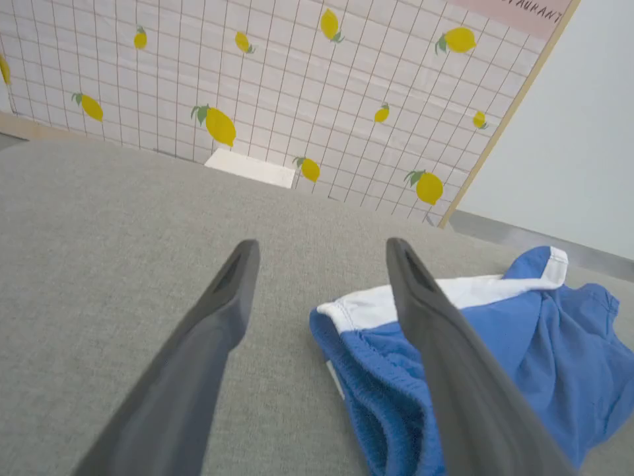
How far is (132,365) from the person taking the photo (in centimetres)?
17.6

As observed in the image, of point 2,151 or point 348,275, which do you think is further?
point 2,151

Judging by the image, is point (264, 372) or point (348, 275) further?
point (348, 275)

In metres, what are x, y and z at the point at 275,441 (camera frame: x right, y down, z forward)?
(-0.022, 0.106, 0.168)

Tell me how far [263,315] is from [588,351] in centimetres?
23.0

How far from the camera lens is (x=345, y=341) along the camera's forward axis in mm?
183

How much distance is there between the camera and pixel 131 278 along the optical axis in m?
0.22

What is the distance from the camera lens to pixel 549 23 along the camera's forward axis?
0.65 metres

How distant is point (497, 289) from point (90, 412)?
29.3cm

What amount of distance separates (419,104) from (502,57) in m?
0.20

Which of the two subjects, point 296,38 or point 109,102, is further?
point 109,102

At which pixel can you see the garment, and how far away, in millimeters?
(523,350), 229 millimeters

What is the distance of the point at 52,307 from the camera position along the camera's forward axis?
0.19 metres

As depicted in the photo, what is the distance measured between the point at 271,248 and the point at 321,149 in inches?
24.16

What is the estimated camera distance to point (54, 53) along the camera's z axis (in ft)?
2.38

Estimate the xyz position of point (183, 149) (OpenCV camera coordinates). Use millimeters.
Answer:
(-369, -245, 866)

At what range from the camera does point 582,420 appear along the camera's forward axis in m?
0.19

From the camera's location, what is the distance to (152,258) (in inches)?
9.35
